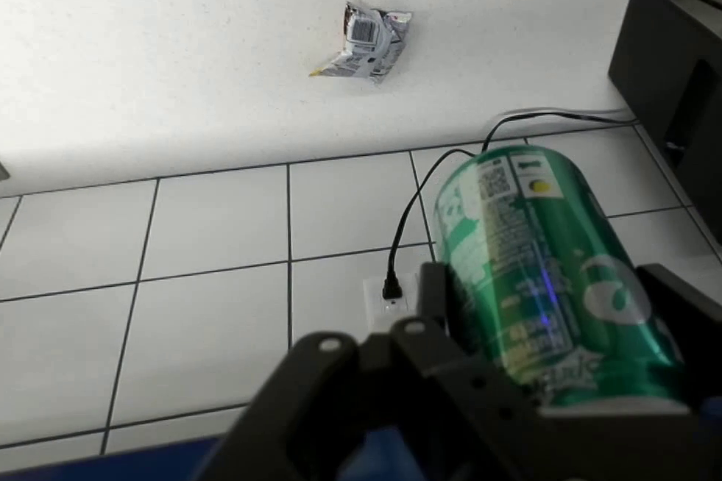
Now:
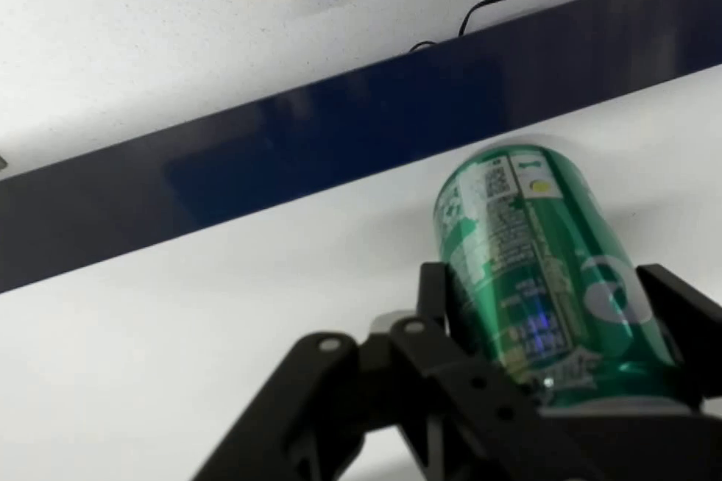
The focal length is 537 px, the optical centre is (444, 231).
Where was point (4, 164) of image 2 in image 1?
[6, 176]
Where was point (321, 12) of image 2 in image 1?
[363, 95]
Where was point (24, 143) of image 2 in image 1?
[34, 162]
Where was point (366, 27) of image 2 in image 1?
[400, 114]
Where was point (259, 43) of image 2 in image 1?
[295, 112]
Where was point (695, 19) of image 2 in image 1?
out of view
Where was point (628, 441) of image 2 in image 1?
on the gripper
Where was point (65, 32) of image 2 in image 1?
[107, 74]
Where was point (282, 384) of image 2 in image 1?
on the gripper
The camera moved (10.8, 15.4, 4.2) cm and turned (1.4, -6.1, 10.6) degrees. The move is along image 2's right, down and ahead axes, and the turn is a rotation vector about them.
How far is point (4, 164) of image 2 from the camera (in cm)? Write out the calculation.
Match in image 1: (6, 176)
Lens distortion: small
Without the rotation = (6, 176) rotated by (-1.4, 6.1, -10.6) degrees = (93, 263)
Disparity in y = 263 − 164 = 99 px
Pixels from centre = 263 − 231 = 32 px
Depth = (focal length × move down − pixels from centre × move ahead) / disparity = (537 × 15.4 − 32 × 4.2) / 99 = (8269.8 − 134.4) / 99 = 8135.4 / 99 = 82.2 cm
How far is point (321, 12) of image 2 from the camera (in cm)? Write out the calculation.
Match in image 1: (363, 95)
Lens distortion: small
Without the rotation = (363, 95) rotated by (-1.4, 6.1, -10.6) degrees = (399, 122)
Disparity in y = 122 − 12 = 110 px
Pixels from centre = 122 − 231 = -109 px
Depth = (focal length × move down − pixels from centre × move ahead) / disparity = (537 × 15.4 − (-109) × 4.2) / 110 = (8269.8 − (-457.8)) / 110 = 8727.6 / 110 = 79.3 cm
